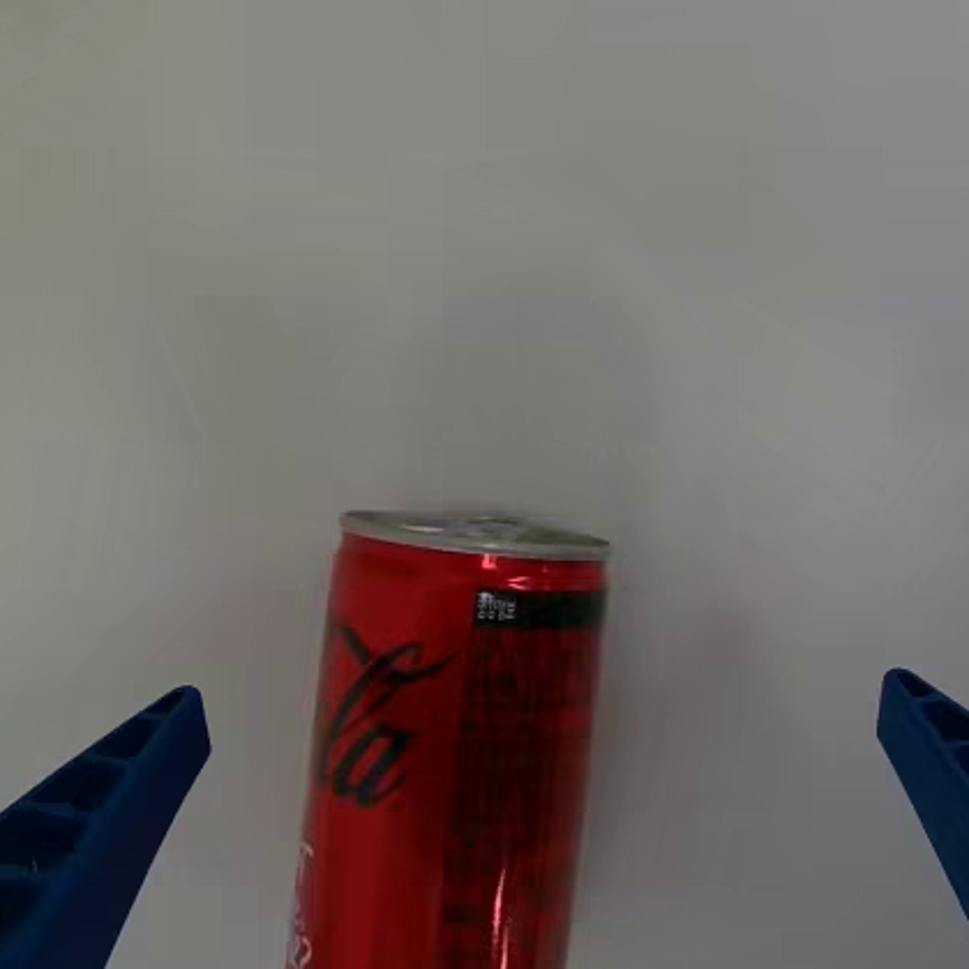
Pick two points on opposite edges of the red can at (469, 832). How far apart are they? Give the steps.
Real span ~ 5.0 cm
Edge pixels: (305, 813), (580, 846)
Span in pixels = sqrt((580 - 305)**2 + (846 - 813)**2) = 277 px
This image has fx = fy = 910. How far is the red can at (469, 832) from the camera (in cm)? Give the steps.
Distance from the camera = focal length * real span / span in pixels = 910 * 5.0 / 277 = 16.4 cm
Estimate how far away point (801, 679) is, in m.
0.191
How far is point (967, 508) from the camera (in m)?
0.190
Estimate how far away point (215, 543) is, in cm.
20.4
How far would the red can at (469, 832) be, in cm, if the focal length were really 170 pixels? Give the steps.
Distance from the camera = focal length * real span / span in pixels = 170 * 5.0 / 277 = 3.1 cm
